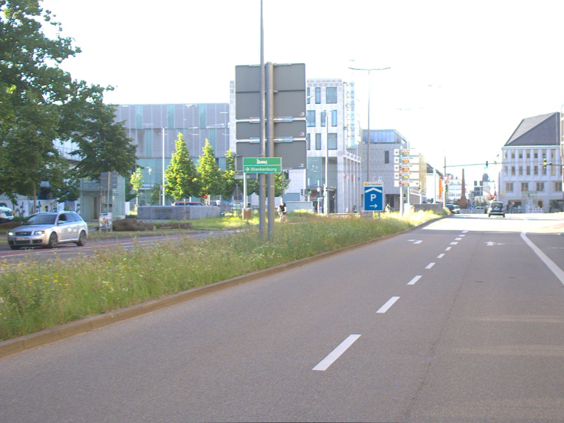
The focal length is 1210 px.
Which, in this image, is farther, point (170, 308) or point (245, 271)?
point (245, 271)

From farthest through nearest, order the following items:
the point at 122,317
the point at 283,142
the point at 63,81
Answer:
1. the point at 63,81
2. the point at 283,142
3. the point at 122,317

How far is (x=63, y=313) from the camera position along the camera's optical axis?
13.4m

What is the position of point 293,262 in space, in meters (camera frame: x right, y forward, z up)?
(0.25, 26.88, -1.12)

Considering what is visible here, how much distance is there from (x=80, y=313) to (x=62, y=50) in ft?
189

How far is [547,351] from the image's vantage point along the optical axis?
1265 cm

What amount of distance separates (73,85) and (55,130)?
9242 millimetres

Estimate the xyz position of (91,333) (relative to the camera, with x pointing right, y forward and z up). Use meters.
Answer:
(-2.11, 13.36, -1.34)

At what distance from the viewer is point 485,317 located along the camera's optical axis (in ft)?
53.5

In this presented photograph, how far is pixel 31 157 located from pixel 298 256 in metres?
33.8

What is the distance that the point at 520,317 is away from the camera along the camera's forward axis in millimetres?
16362

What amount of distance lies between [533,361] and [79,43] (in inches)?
2415

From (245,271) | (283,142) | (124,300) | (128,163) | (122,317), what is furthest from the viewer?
(128,163)

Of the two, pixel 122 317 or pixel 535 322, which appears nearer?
pixel 122 317

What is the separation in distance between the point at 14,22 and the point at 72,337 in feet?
186

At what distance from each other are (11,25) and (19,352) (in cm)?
5794

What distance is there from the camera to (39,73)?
214 feet

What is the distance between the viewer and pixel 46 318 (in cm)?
1270

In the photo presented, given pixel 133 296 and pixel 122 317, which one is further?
pixel 133 296

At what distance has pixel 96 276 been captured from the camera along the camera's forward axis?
16.6 metres

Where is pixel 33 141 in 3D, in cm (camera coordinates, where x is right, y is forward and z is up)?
(-1193, 5808, 331)

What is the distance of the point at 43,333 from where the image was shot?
12.3 m

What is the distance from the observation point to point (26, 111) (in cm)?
6188
